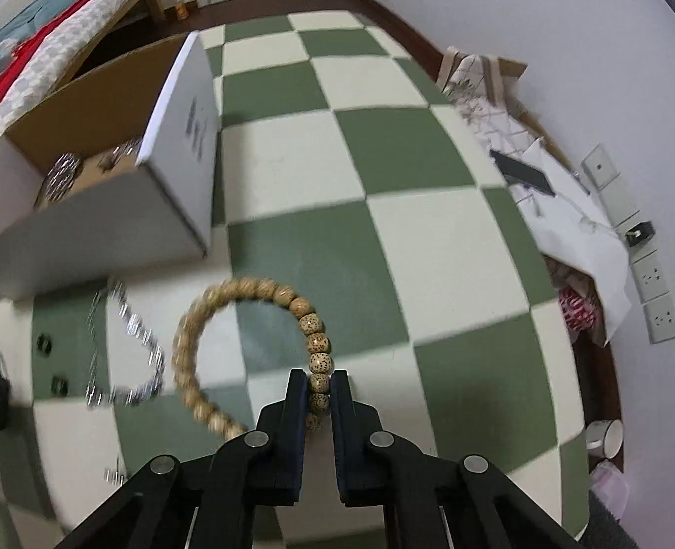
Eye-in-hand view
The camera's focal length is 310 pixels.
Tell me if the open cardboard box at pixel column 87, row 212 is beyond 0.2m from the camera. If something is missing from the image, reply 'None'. nope
